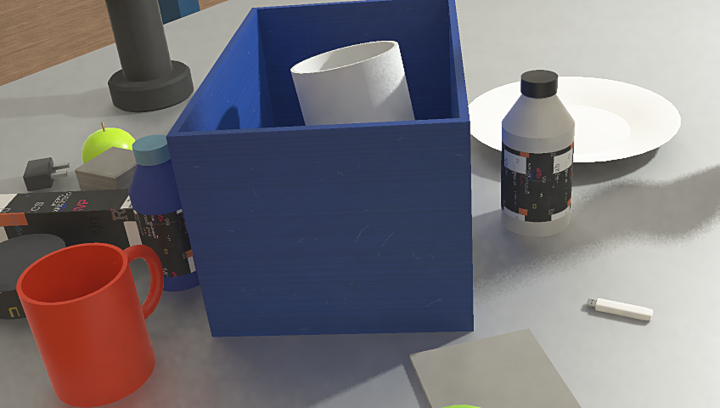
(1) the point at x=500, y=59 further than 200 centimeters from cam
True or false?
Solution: False
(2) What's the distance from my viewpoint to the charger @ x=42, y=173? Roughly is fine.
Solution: About 84 centimeters from the camera.
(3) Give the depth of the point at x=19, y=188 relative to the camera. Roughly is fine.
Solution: I'd estimate 85 centimeters.
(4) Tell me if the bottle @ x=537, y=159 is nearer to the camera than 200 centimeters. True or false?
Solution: True
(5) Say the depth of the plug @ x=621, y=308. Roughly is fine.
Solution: 58 centimeters, roughly.
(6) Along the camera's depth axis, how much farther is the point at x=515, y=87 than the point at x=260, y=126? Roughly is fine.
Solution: It's 17 centimeters farther away.
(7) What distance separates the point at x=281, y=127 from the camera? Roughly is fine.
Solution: Somewhere near 51 centimeters.
